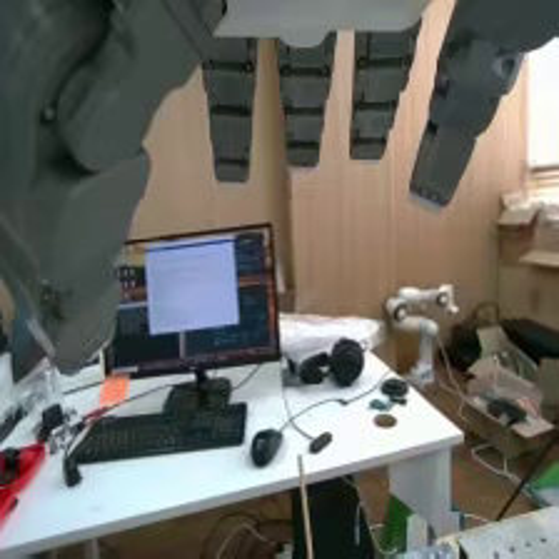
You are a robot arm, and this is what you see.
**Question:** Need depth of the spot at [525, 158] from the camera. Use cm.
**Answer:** Approximately 293.4 cm

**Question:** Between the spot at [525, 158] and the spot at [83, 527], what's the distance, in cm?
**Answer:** Approximately 356.0 cm

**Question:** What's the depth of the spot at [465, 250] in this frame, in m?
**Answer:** Approximately 2.863 m

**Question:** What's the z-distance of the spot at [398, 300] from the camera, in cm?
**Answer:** Approximately 252.8 cm

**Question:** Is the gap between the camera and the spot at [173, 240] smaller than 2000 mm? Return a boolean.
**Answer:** True

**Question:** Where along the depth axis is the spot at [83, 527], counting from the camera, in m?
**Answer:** Approximately 0.654 m

